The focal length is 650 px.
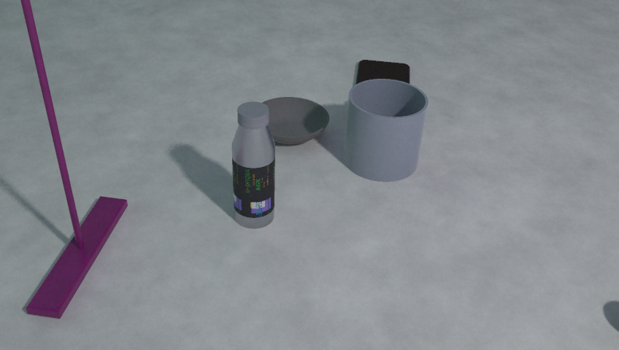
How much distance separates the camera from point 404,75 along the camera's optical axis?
95.1 cm

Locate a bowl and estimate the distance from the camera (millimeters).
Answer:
(295, 119), 844 millimeters

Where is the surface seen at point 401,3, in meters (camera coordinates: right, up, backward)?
(0.171, 0.321, -1.203)

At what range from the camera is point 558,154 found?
0.81 m

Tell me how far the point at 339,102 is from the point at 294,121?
0.285 feet

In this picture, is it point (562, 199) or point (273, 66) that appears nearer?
point (562, 199)

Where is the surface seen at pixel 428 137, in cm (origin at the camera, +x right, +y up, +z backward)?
(15.3, 4.9, -83.2)

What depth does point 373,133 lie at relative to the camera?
715mm

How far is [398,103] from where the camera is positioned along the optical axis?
0.78 meters

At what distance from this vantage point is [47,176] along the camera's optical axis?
2.401ft

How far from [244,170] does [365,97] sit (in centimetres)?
21.5

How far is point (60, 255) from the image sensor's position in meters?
0.61

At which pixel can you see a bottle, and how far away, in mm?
(253, 167), 628 mm

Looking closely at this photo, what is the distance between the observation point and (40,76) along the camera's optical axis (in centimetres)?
51.1

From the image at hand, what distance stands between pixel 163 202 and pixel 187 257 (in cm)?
9.4

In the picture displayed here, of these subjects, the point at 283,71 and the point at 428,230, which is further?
the point at 283,71

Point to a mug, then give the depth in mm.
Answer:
(384, 136), 714 mm

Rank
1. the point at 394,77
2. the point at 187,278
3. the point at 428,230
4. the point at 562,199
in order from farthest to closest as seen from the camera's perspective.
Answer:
the point at 394,77
the point at 562,199
the point at 428,230
the point at 187,278

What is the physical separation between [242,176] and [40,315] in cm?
22.1

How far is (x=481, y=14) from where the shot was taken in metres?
1.17
